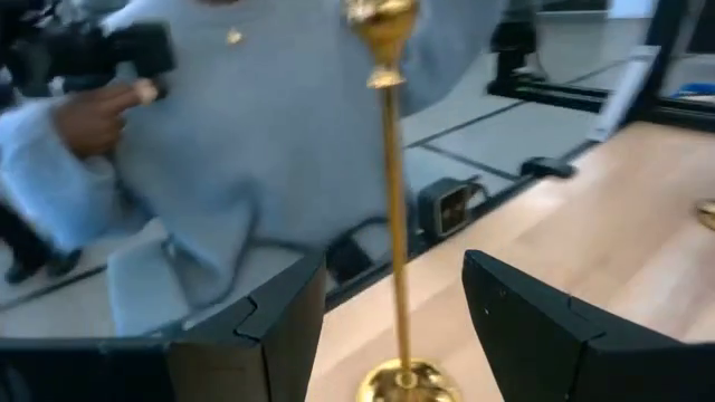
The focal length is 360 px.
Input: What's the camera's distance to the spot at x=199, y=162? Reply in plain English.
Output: Measured from the camera, the spot at x=199, y=162 is 0.383 metres away.
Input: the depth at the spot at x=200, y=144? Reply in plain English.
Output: Measured from the camera, the spot at x=200, y=144 is 0.376 metres away.
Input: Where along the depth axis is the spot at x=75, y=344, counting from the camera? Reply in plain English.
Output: The distance between the lens and the spot at x=75, y=344 is 0.034 metres.
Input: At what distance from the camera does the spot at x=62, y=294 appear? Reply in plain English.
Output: From the viewpoint of this photo, the spot at x=62, y=294 is 1.457 metres away.
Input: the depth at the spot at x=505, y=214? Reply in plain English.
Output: The photo places the spot at x=505, y=214 at a depth of 0.418 metres.
